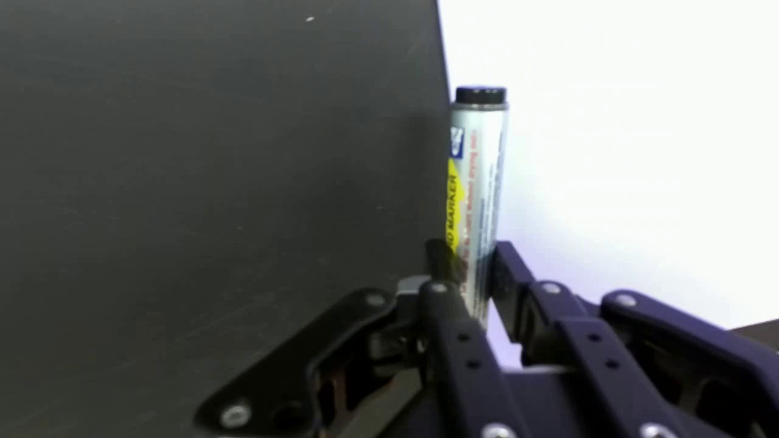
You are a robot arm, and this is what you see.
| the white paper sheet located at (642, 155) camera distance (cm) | 21.0 |
